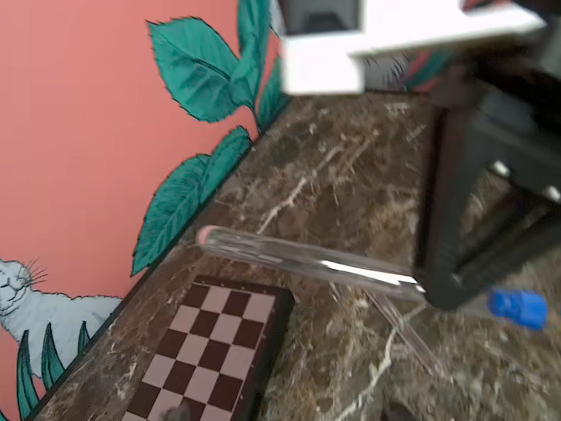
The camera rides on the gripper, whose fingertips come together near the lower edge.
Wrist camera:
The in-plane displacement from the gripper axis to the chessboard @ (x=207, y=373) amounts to 3.3 inches left and 10.9 inches down.
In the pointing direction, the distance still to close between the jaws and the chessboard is 9.8 inches.
